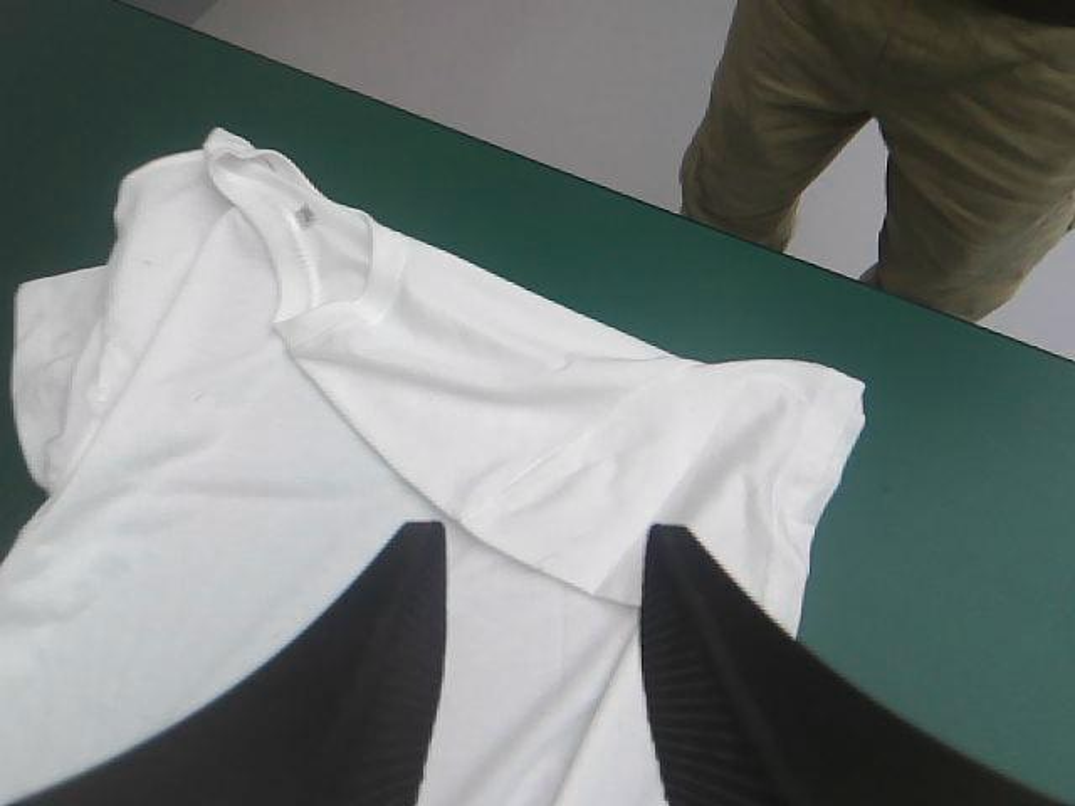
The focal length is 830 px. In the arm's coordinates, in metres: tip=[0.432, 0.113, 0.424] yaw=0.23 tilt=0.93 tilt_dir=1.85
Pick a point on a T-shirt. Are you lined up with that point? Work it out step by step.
T-shirt: at (336, 435)
Where the gripper would land if lowered straight down: (572, 804)
Error right in the image ≈ -0.145 m
Error up in the image ≈ 0.201 m
Image right, in the arm's axes = (cos(yaw), sin(yaw)) = (cos(0.23), sin(0.23)) = (0.974, 0.228)
Image up, in the arm's axes = (-sin(yaw), cos(yaw)) = (-0.228, 0.974)
Move = error right × image right + error up × image up = -0.145 × (0.974, 0.228) + 0.201 × (-0.228, 0.974) = (-0.187, 0.163) m
Target = tip + move = (0.432, 0.113) + (-0.187, 0.163) = (0.245, 0.276) m
Length of the move = √((-0.187)² + 0.163²) = 0.248 m
Lined up (within 0.02 m)? 0.248 ≥ 0.02, so no
